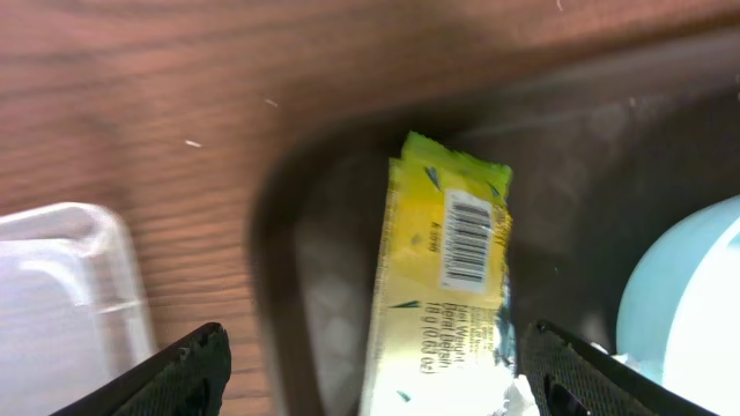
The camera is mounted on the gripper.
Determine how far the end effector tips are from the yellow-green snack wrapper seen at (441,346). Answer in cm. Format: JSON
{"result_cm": 3.2}
